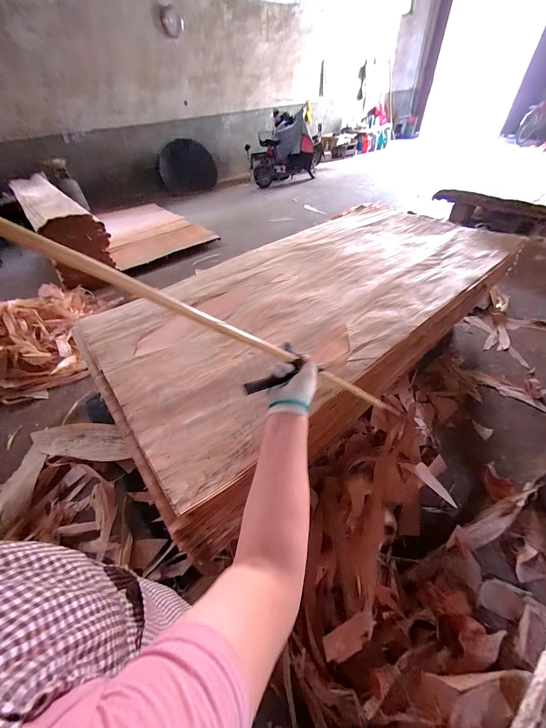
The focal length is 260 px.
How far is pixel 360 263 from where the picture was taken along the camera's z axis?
165.2 cm

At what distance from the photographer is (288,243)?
1864 mm

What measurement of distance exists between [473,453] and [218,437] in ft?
4.524

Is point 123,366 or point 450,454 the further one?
point 450,454

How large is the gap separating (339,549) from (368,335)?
2.881ft

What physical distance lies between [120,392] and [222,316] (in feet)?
1.884

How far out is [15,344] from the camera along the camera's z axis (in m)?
1.795

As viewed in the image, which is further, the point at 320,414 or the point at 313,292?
the point at 313,292

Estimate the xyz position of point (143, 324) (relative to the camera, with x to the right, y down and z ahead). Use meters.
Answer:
(-0.632, -0.192, 1.279)

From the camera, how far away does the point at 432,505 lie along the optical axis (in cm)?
124.9

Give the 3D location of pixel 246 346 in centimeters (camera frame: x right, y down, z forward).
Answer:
(-11.7, -7.5, 114.9)

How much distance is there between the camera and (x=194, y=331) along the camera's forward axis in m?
1.216

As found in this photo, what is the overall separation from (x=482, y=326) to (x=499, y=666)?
1944mm

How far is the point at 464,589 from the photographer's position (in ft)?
3.322

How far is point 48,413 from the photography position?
1.633m

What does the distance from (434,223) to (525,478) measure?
70.32 inches

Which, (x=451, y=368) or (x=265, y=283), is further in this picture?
(x=451, y=368)

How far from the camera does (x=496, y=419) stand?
4.981 ft

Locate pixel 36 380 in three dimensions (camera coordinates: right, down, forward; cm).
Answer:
(-157.6, 11.1, 174.0)

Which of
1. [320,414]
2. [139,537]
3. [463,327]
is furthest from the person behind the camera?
[463,327]

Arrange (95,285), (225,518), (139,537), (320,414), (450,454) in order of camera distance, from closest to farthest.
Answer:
(225,518), (320,414), (139,537), (450,454), (95,285)

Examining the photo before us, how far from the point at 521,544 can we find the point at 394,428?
661mm

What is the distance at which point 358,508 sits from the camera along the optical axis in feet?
3.504
